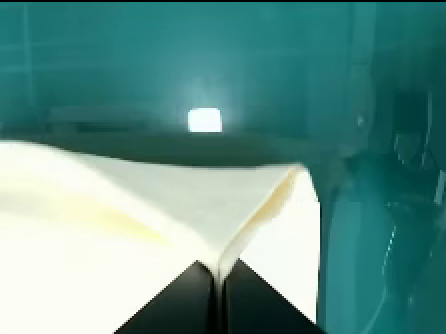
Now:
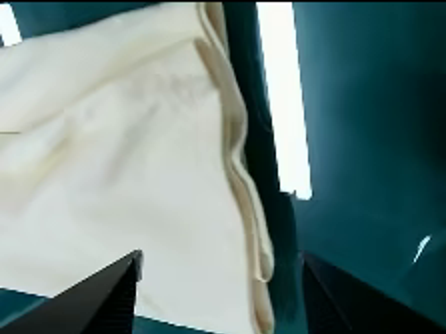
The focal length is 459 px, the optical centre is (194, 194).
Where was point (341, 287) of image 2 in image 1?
on the gripper
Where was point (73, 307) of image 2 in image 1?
on the gripper
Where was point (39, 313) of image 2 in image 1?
on the gripper
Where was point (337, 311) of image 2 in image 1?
on the gripper
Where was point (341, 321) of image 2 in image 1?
on the gripper
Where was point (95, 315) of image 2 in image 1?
on the gripper
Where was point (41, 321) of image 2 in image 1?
on the gripper
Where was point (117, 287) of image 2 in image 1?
on the gripper
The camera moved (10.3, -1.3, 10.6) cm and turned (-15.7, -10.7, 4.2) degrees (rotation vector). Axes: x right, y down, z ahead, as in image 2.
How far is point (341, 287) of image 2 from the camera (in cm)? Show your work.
In image 1: it moves with the camera, so can't triangulate
Depth by eye ~ 13.6 cm
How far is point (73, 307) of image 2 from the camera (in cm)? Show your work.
In image 1: it moves with the camera, so can't triangulate
Depth by eye ~ 11.9 cm
